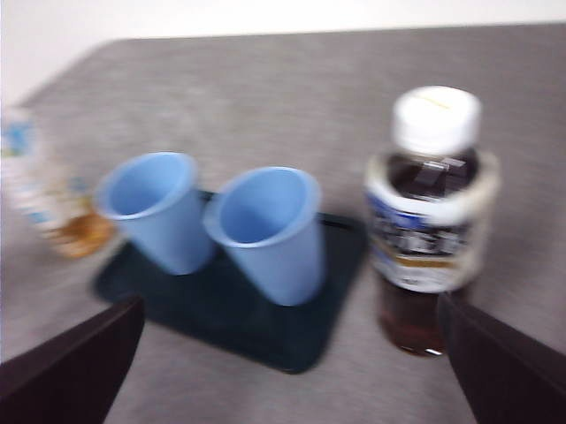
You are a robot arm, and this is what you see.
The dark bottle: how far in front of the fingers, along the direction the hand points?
8.0 centimetres
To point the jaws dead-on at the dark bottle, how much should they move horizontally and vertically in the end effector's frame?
right: 6.7 centimetres / up: 1.1 centimetres
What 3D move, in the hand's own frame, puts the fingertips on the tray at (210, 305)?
left: 7.6 centimetres / down: 15.0 centimetres / forward: 21.8 centimetres
